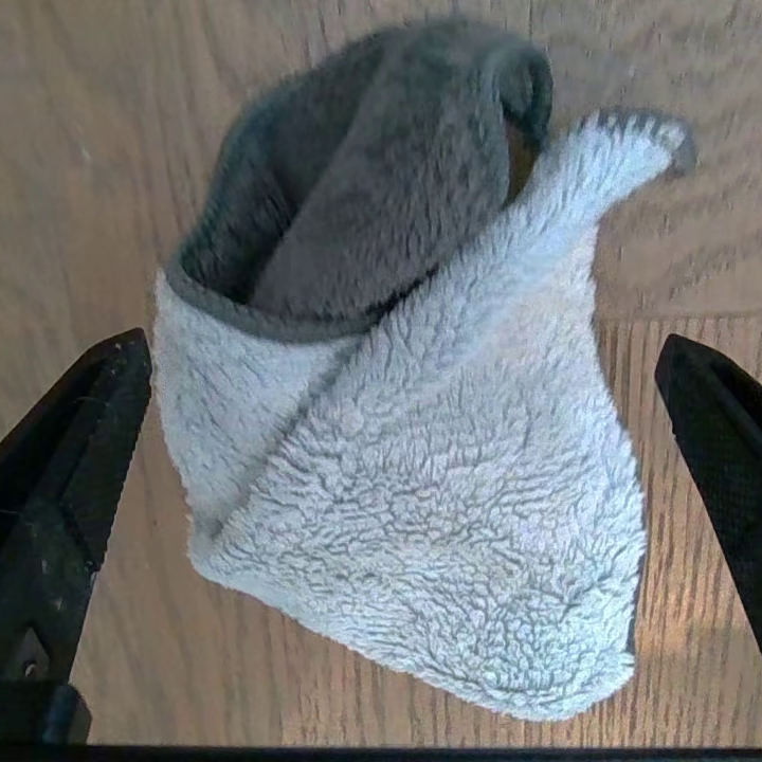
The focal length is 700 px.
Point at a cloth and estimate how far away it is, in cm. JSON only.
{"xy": [396, 437], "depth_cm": 13.2}
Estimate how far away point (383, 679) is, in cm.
21.7
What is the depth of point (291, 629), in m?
0.216
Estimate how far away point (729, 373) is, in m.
0.105
